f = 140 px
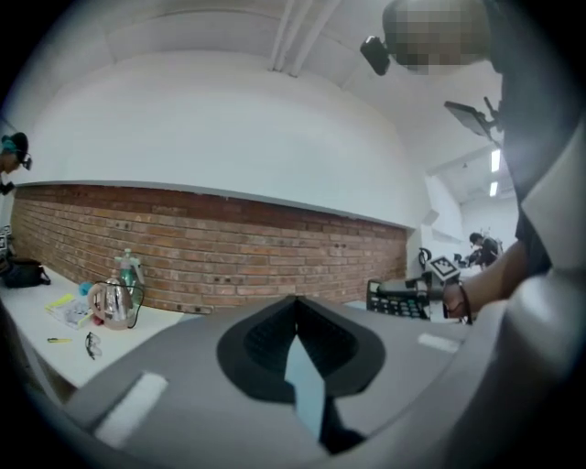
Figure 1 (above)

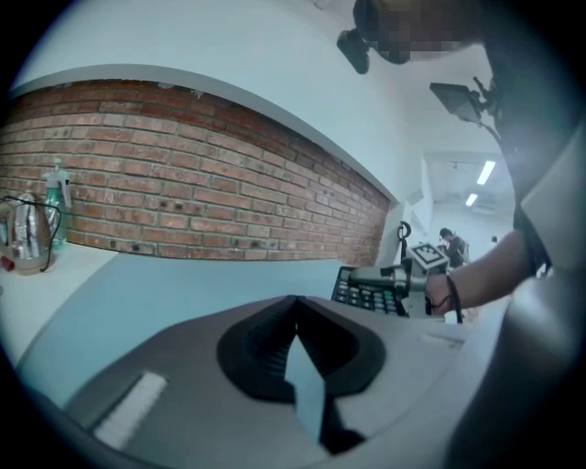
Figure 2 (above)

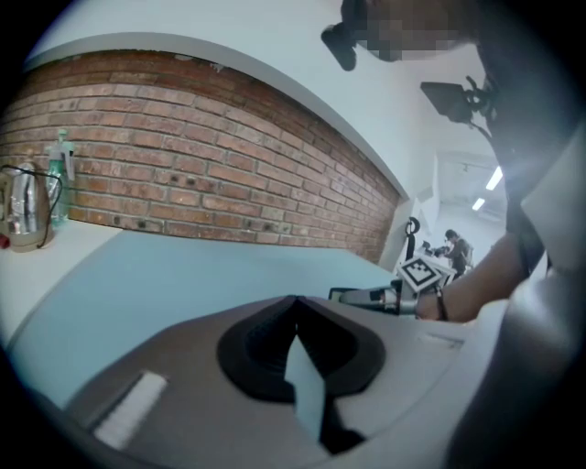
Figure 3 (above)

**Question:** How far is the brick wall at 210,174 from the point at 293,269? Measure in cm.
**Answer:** 46.5

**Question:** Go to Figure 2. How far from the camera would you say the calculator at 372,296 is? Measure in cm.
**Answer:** 21.9

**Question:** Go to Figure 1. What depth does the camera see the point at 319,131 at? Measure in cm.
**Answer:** 89.6

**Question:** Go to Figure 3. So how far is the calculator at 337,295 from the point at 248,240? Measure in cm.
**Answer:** 43.8

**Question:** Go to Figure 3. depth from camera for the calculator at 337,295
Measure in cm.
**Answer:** 27.3

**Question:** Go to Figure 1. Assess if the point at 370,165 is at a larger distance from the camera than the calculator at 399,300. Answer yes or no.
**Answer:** yes

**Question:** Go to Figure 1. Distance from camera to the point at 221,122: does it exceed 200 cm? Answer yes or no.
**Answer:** no

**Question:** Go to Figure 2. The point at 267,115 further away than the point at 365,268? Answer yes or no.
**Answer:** yes

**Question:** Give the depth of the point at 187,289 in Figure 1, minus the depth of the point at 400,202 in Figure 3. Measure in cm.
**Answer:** -79.9

